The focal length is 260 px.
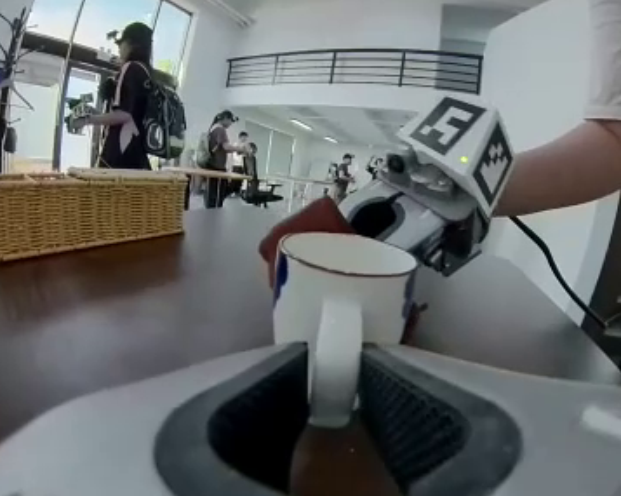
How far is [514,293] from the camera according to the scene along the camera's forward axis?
13.47 inches

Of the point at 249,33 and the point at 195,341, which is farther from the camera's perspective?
the point at 249,33

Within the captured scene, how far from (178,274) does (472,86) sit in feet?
18.590

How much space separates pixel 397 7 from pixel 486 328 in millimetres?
6363

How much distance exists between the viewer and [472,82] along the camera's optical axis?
3.759 meters

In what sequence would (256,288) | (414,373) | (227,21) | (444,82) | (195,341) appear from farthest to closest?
1. (227,21)
2. (444,82)
3. (256,288)
4. (195,341)
5. (414,373)

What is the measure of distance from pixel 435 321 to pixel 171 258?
1.070 ft

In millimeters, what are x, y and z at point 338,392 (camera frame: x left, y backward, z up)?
(-11, -103, -60)

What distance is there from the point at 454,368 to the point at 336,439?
0.087 metres

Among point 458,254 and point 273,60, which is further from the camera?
point 273,60

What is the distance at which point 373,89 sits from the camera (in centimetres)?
465.3

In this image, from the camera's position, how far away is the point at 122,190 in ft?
1.071

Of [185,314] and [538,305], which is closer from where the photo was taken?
[185,314]

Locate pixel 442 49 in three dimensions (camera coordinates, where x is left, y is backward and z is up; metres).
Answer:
(-2.569, -3.893, 3.849)

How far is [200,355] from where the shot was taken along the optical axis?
0.174 metres

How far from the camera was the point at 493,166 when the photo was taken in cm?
16.7

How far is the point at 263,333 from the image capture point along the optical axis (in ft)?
0.694

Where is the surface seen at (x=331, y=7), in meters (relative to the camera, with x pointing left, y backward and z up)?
(-0.378, -4.414, 5.305)

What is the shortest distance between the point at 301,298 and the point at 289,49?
6.855 m

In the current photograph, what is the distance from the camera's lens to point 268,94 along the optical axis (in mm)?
5672

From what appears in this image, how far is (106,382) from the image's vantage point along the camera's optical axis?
0.433 ft

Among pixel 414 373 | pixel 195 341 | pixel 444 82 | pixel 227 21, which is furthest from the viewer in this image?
pixel 227 21

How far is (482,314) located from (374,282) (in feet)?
0.802
